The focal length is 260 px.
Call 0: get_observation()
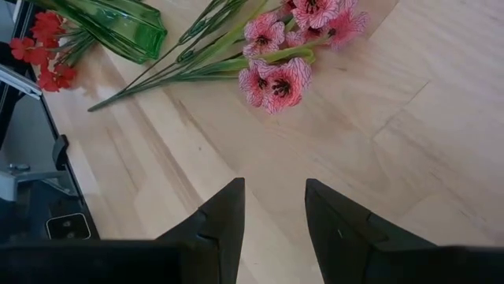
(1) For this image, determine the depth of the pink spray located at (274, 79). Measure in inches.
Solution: It's 5.5 in away.
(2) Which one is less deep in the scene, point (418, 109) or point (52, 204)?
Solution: point (418, 109)
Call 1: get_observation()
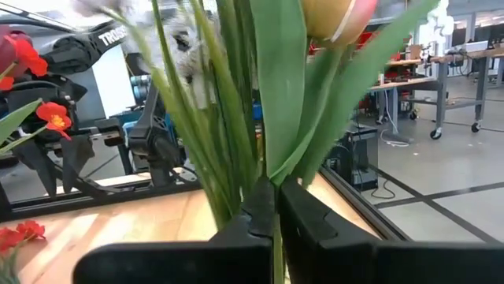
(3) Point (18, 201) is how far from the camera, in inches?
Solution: That's 23.4 in.
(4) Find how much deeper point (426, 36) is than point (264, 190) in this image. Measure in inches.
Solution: About 112.9 in further away.
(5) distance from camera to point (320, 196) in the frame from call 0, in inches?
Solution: Roughly 3.4 in.
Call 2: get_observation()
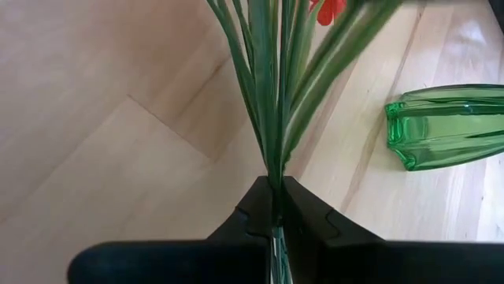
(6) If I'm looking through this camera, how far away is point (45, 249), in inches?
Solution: 3.2 in.
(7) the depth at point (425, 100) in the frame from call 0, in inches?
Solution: About 5.8 in from the camera.
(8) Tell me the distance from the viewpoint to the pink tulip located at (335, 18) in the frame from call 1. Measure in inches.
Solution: Roughly 3.9 in from the viewpoint.
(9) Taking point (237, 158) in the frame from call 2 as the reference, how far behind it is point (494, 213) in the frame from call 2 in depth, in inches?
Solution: It's 7.2 in farther away.
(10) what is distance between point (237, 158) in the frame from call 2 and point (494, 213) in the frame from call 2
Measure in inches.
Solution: Looks like 14.1 in.
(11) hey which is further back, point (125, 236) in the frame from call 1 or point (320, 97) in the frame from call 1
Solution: That would be point (125, 236) in the frame from call 1.
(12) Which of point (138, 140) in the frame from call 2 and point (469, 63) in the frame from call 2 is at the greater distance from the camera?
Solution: Farther: point (469, 63) in the frame from call 2
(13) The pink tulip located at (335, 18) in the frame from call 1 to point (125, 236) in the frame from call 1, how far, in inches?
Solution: Around 18.7 in.
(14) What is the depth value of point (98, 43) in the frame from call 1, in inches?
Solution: Looks like 18.3 in.
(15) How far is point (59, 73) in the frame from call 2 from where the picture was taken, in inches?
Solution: 3.4 in, roughly.
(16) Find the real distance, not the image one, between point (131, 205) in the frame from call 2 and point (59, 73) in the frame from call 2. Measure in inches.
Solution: Close to 2.1 in.
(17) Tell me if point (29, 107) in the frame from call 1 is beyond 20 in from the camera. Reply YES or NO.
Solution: NO
